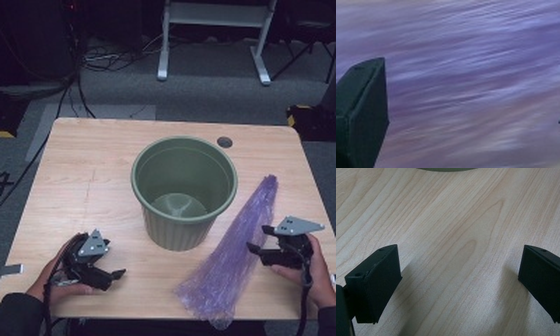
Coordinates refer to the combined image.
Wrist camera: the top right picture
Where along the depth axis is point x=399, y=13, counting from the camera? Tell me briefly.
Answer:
Close to 16.5 cm.
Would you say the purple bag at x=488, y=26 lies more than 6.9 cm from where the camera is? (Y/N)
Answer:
Y
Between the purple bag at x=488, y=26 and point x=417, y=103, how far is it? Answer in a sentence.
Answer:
It comes to 5.7 cm.
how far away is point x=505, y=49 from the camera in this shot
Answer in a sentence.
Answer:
The camera is 15.7 cm from point x=505, y=49.
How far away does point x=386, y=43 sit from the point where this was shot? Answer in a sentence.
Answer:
It's about 15.6 cm away.
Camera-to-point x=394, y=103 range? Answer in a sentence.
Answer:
Point x=394, y=103 sits about 14.2 cm away.
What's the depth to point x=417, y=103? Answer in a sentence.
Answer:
The camera is 14.3 cm from point x=417, y=103.
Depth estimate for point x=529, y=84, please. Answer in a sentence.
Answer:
It's roughly 14.9 cm from the lens.
